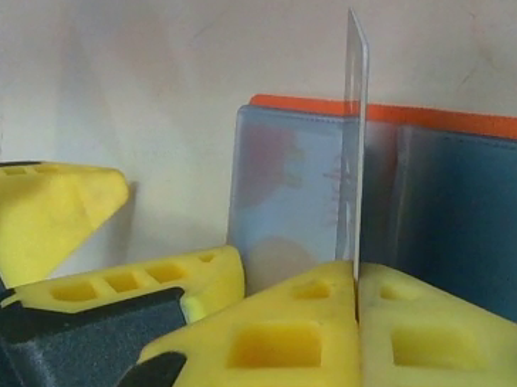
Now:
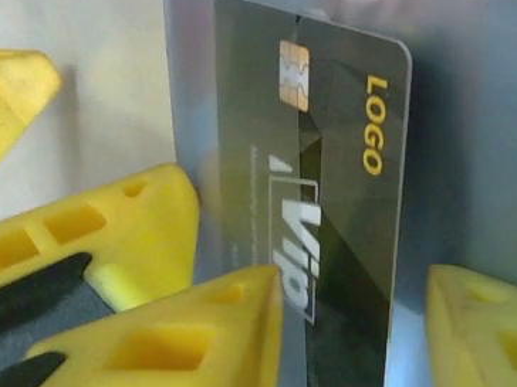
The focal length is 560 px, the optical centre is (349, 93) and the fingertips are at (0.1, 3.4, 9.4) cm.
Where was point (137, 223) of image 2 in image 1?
[211, 276]
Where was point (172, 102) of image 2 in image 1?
[231, 206]
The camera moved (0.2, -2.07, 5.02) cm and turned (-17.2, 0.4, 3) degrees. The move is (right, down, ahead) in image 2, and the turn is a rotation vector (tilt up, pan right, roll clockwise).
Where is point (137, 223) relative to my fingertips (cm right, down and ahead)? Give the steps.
In image 1: (211, 276)
Lens distortion: small
Without the rotation = (211, 276) rotated by (17.2, -0.4, -3) degrees = (219, 109)
Shift in y = 109 − 223 = -114 px
Pixels from centre = 109 − 93 = 16 px
Depth = (focal length × move down − pixels from centre × move ahead) ÷ shift = (560 × (-2.07) − 16 × 5.02) ÷ (-114) = (-1159.2 − 80.32) ÷ (-114) = -1239.52 ÷ (-114) = 10.9 cm
Right of the camera = (x − centre x) × depth ÷ focal length = (137 − 349) × 10.9 ÷ 560 = -4.1 cm
Down from the camera = (y − centre y) × depth ÷ focal length = (223 − 93) × 10.9 ÷ 560 = 2.5 cm
From the fingertips = (right, down, depth) − fingertips = (-4.1, 2.5, 10.9) − (0.1, 3.4, 9.4) = (-4.2, -0.9, 1.5) cm
Is that point where the fingertips would close? no
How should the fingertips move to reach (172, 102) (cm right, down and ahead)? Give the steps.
In image 1: (231, 206)
Lens distortion: small
Without the rotation = (231, 206) rotated by (17.2, -0.4, -3) degrees = (230, 42)
Shift in y = 42 − 102 = -60 px
Pixels from centre = 42 − 93 = -51 px
Depth = (focal length × move down − pixels from centre × move ahead) ÷ shift = (560 × (-2.07) − (-51) × 5.02) ÷ (-60) = (-1159.2 − (-256.02)) ÷ (-60) = -903.18 ÷ (-60) = 15.1 cm
Right of the camera = (x − centre x) × depth ÷ focal length = (172 − 349) × 15.1 ÷ 560 = -4.8 cm
Down from the camera = (y − centre y) × depth ÷ focal length = (102 − 93) × 15.1 ÷ 560 = 0.2 cm
From the fingertips = (right, down, depth) − fingertips = (-4.8, 0.2, 15.1) − (0.1, 3.4, 9.4) = (-4.9, -3.2, 5.7) cm
Is that point where the fingertips would close? no
